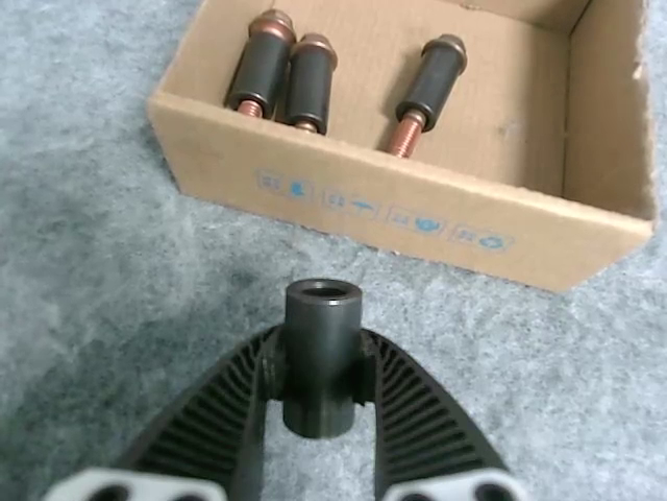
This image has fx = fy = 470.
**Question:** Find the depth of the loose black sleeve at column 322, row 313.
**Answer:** 11.2 cm, roughly.

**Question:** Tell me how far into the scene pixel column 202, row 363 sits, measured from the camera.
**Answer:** Roughly 15.3 cm.

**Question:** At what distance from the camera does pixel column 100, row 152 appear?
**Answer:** 18.3 cm or so.

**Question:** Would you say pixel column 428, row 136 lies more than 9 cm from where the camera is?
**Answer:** Yes

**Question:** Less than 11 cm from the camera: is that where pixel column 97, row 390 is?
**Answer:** No

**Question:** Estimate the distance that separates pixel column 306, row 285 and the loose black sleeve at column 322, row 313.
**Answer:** My estimate is 1.4 cm.

